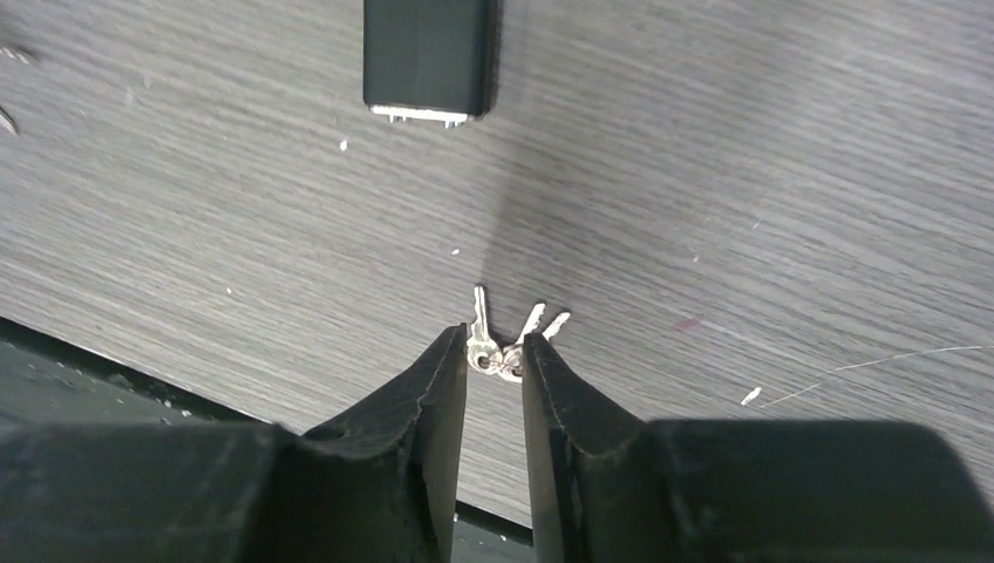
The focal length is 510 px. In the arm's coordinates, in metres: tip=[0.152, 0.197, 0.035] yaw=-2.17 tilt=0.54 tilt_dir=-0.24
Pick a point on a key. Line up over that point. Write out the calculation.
Key: at (481, 346)
Going straight down, the gripper lands at: (507, 303)
Gap right in the picture: about -0.009 m
Gap up in the picture: about -0.017 m
Picture right, in the arm's axes = (cos(yaw), sin(yaw)) = (cos(-2.17), sin(-2.17)) = (-0.564, -0.826)
Picture up, in the arm's axes = (-sin(yaw), cos(yaw)) = (0.826, -0.564)
Move = gap right * picture right + gap up * picture up = -0.009 * (-0.564, -0.826) + (-0.017) * (0.826, -0.564) = (-0.009, 0.017) m
Target = tip + move = (0.152, 0.197) + (-0.009, 0.017) = (0.143, 0.214) m
Distance to move = sqrt((-0.009)^2 + 0.017^2) = 0.019 m
Lined up before moving (within 0.02 m)? 0.019 < 0.02, so yes
